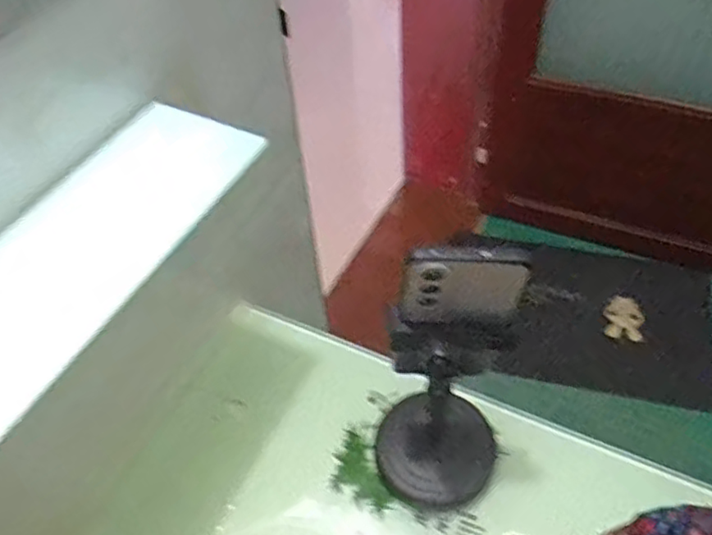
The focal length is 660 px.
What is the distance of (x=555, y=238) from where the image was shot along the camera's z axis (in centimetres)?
181.0

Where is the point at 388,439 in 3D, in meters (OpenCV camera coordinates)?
(0.030, 0.157, 0.603)

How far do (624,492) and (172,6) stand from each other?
1.820 ft

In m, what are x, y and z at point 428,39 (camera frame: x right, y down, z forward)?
(0.181, -0.566, 1.644)

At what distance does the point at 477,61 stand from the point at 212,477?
1.261 meters

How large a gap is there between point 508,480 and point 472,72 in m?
1.230

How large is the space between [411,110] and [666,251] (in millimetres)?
801

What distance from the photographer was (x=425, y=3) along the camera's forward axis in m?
1.570

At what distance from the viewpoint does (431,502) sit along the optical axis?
22.85 inches

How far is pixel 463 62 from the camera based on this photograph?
162.0cm

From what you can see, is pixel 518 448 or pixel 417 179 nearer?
pixel 518 448

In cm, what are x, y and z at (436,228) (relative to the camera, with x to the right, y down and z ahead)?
(25.2, -12.1, 205.7)

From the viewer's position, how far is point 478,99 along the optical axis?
1.682 m

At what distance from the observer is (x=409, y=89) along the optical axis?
1.803m

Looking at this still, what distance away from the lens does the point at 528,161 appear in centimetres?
178.7

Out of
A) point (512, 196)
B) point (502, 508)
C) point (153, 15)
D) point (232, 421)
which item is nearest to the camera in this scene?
point (153, 15)

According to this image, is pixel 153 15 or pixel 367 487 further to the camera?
pixel 367 487

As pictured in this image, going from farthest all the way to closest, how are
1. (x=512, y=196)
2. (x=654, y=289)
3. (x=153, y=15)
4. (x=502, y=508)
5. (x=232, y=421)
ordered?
(x=512, y=196)
(x=654, y=289)
(x=232, y=421)
(x=502, y=508)
(x=153, y=15)

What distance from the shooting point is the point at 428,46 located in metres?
1.653

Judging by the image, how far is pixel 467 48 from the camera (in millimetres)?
1579

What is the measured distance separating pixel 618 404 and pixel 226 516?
122.8 cm

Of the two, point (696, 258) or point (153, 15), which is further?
point (696, 258)

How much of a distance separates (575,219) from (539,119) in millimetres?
372
